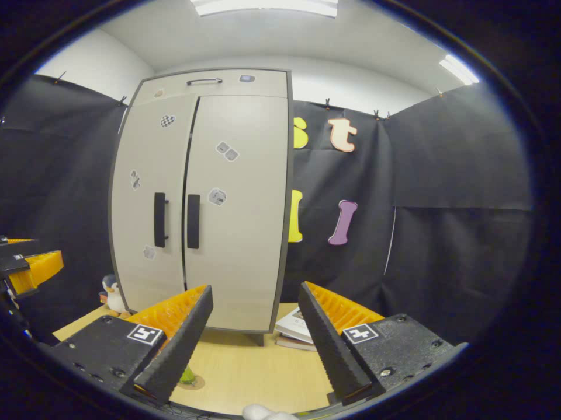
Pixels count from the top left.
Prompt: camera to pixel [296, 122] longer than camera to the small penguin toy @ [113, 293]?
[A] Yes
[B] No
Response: A

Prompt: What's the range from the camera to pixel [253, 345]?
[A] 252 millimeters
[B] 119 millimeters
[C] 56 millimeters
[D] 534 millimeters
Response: D

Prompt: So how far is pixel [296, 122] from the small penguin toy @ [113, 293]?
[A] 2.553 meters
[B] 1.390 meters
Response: B

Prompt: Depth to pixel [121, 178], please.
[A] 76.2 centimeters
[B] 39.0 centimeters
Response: B

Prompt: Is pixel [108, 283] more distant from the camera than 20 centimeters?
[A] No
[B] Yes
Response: B

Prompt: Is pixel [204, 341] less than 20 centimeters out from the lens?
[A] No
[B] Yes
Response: A

